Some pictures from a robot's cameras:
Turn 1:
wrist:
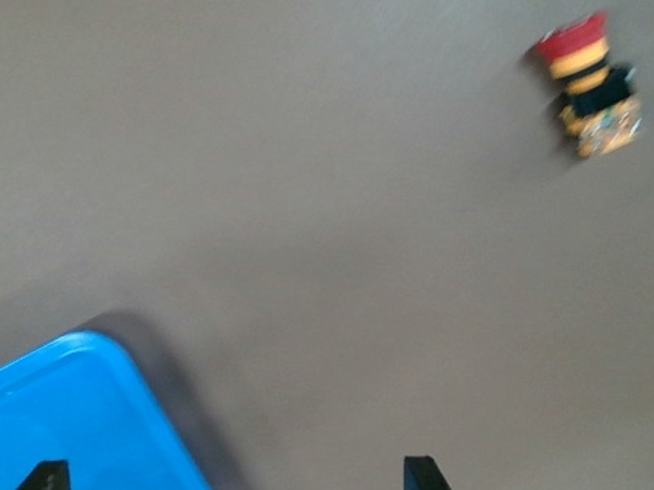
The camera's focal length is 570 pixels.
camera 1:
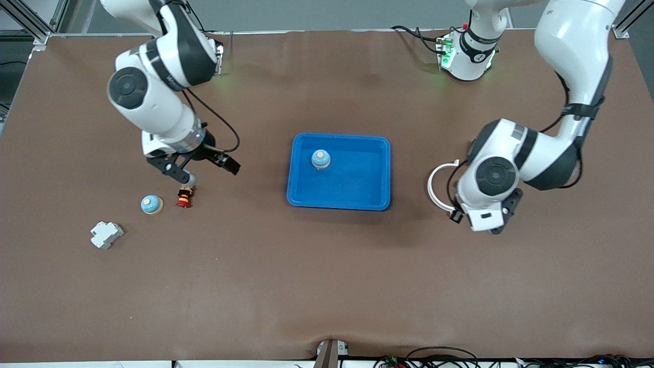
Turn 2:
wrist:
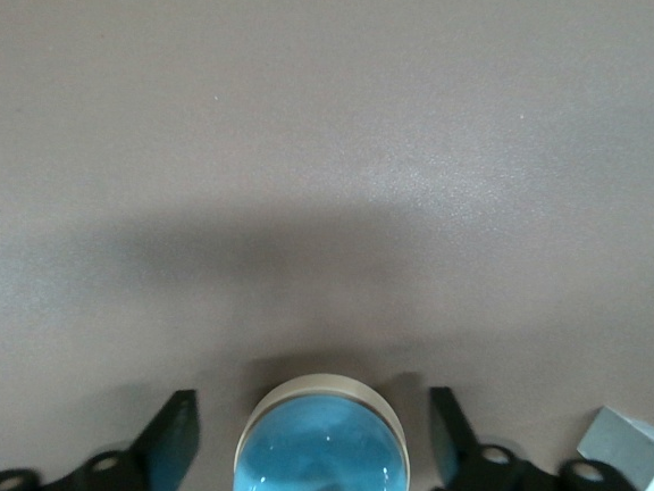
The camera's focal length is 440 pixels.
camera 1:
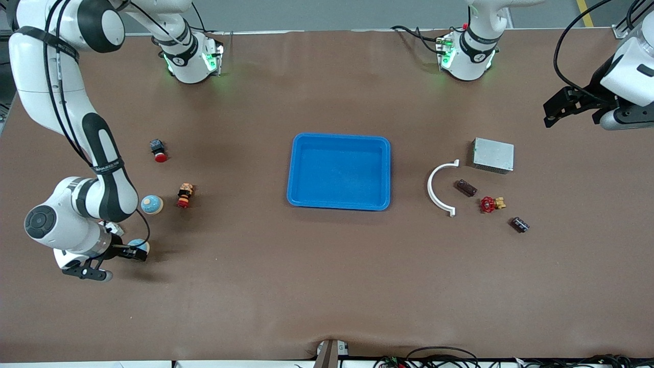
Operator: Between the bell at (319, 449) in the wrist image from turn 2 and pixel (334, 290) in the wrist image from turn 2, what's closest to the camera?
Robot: the bell at (319, 449) in the wrist image from turn 2
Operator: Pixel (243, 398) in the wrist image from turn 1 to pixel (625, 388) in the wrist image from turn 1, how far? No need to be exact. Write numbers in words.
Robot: twenty-seven centimetres
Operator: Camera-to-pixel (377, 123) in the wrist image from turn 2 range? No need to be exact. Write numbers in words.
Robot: sixteen centimetres
